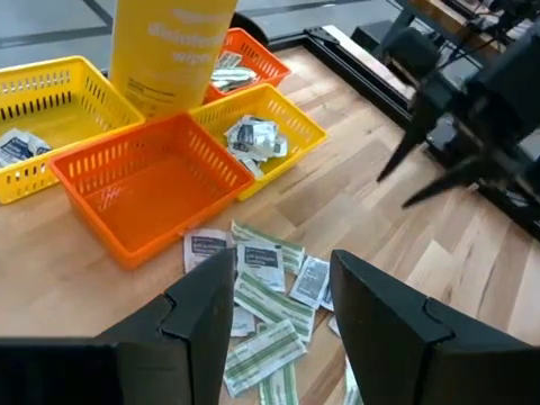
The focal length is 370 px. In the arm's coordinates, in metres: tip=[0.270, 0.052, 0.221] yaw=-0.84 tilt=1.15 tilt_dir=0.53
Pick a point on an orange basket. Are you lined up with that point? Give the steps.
Orange basket: pixel (151, 179)
Where the gripper would land, going straight down: below the image
Error right in the image ≈ -0.034 m
Error up in the image ≈ 0.225 m
Image right, in the arm's axes = (cos(yaw), sin(yaw)) = (cos(-0.84), sin(-0.84)) = (0.667, -0.745)
Image up, in the arm's axes = (-sin(yaw), cos(yaw)) = (0.745, 0.667)
Move = error right * image right + error up * image up = -0.034 * (0.667, -0.745) + 0.225 * (0.745, 0.667) = (0.145, 0.175) m
Target = tip + move = (0.270, 0.052) + (0.145, 0.175) = (0.415, 0.227) m
Length of the move = sqrt(0.145^2 + 0.175^2) = 0.227 m
Lined up (within 0.02 m)? 0.227 >= 0.02, so no
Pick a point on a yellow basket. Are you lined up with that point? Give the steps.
Yellow basket: pixel (51, 99)
Where the gripper would land, going straight down: below the image
Error right in the image ≈ -0.156 m
Error up in the image ≈ 0.286 m
Image right, in the arm's axes = (cos(yaw), sin(yaw)) = (cos(-0.84), sin(-0.84)) = (0.667, -0.745)
Image up, in the arm's axes = (-sin(yaw), cos(yaw)) = (0.745, 0.667)
Move = error right * image right + error up * image up = -0.156 * (0.667, -0.745) + 0.286 * (0.745, 0.667) = (0.109, 0.307) m
Target = tip + move = (0.270, 0.052) + (0.109, 0.307) = (0.379, 0.359) m
Length of the move = sqrt(0.109^2 + 0.307^2) = 0.326 m
Lined up (within 0.02 m)? 0.326 >= 0.02, so no
